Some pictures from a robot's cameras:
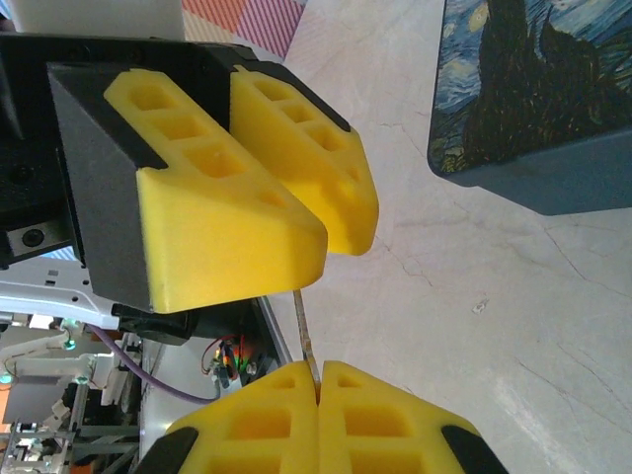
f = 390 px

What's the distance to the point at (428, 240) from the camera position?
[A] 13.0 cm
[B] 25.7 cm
B
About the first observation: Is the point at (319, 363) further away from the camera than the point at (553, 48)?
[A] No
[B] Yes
B
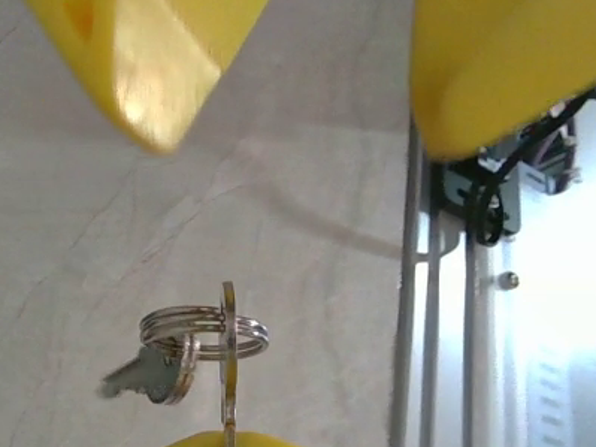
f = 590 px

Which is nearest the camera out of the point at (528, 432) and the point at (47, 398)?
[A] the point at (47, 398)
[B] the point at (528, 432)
A
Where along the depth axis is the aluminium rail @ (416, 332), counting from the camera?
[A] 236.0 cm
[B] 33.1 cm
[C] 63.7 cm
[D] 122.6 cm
B
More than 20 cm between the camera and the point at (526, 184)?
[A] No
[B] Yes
B
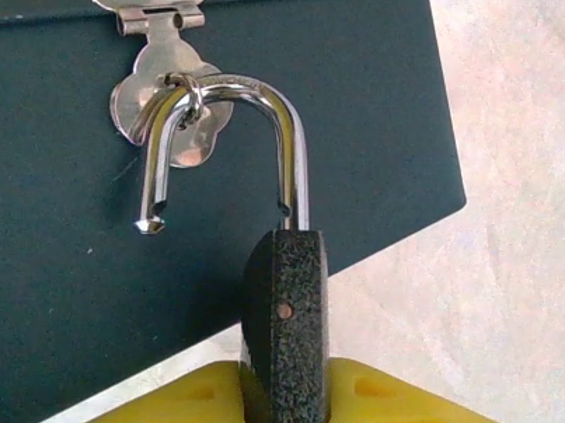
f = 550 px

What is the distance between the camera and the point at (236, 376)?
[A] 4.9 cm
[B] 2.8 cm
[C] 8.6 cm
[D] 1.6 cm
C
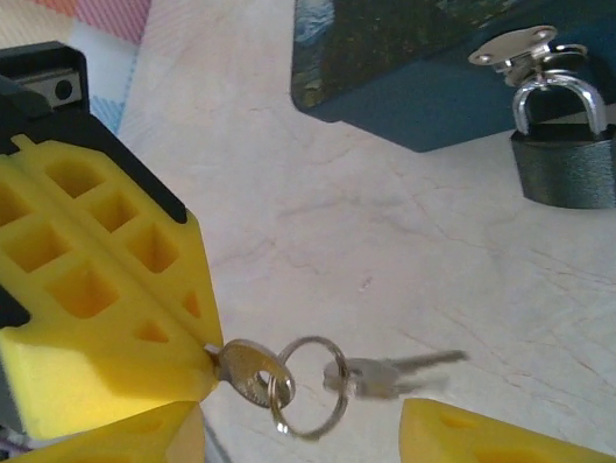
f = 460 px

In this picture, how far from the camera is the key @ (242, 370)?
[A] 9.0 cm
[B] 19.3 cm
A
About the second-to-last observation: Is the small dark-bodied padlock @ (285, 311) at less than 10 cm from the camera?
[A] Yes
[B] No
A
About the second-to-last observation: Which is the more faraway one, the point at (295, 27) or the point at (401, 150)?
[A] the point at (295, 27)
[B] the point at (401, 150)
B
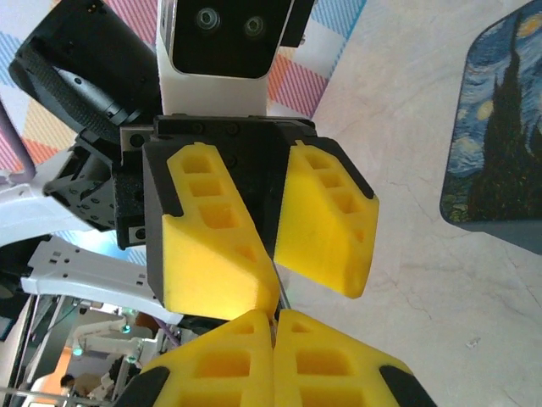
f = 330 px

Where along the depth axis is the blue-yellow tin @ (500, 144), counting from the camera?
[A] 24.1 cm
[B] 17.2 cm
B
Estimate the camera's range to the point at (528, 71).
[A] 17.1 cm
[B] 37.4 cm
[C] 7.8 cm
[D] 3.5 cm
A
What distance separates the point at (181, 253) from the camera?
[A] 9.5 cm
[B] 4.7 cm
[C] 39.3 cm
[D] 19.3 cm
A
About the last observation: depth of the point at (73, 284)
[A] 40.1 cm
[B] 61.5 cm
A
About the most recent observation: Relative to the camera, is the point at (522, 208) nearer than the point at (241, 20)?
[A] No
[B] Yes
A
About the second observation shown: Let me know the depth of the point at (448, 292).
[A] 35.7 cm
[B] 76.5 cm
A
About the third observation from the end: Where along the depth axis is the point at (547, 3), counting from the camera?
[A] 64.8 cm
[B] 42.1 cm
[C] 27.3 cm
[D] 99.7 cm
B
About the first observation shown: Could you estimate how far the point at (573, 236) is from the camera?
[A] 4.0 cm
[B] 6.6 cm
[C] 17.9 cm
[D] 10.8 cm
C
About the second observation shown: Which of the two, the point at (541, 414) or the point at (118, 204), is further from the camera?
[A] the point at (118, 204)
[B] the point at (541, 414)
B
